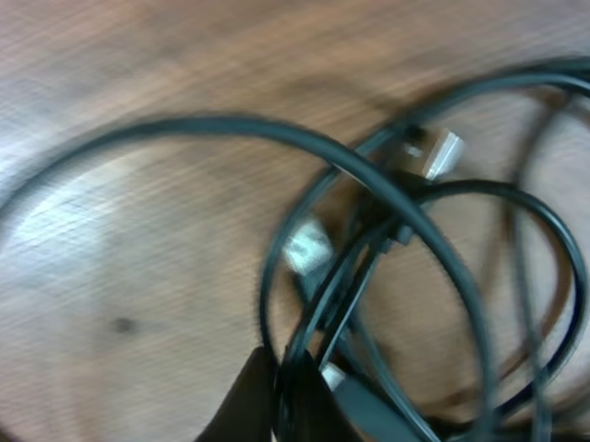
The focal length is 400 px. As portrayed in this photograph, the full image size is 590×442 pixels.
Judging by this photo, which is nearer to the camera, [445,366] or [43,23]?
[43,23]

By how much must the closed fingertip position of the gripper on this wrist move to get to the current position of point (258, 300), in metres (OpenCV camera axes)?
(-0.007, -0.012, 0.019)

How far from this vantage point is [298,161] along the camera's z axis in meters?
0.106

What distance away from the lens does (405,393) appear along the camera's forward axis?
122mm

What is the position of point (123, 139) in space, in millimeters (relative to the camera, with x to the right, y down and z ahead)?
(-46, -22, 104)

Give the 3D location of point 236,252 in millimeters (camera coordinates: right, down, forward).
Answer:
(-16, 9, 112)

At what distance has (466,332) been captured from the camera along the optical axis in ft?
0.387

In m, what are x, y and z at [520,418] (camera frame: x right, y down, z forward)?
(0.069, 0.061, 0.123)

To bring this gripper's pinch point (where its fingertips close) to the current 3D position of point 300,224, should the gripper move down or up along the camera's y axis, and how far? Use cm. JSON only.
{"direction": "up", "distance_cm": 3.4}

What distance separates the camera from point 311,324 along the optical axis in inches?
4.06

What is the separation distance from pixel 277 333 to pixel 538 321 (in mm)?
76

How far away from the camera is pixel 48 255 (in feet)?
0.365

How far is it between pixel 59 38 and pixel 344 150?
78 mm

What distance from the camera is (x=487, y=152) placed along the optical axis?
0.106 m

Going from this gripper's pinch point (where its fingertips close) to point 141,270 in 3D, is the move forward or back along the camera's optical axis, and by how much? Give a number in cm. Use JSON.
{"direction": "forward", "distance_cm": 1.8}

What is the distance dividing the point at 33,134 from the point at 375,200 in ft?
0.305

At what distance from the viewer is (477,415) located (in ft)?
0.404

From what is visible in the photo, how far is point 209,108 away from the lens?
0.103 meters

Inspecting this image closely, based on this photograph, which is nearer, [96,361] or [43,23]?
[43,23]

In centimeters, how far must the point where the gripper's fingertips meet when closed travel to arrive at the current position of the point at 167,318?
4.1

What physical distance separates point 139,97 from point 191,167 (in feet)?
0.073

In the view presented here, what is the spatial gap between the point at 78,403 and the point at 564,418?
0.151 meters

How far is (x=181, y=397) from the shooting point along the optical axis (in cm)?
12.2

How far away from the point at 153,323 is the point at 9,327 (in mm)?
44
